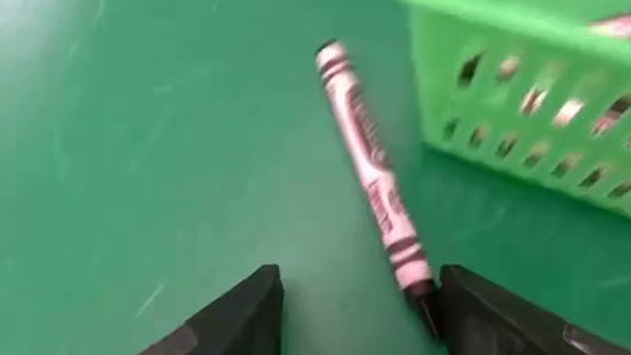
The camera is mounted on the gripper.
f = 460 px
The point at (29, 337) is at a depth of 11.4 cm.
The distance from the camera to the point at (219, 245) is 12.3 cm.
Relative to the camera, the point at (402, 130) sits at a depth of 13.7 cm.
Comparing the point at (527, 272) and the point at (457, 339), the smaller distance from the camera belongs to the point at (457, 339).
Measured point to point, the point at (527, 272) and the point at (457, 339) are 3.5 cm apart.
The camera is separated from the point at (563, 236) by 11.9 cm.
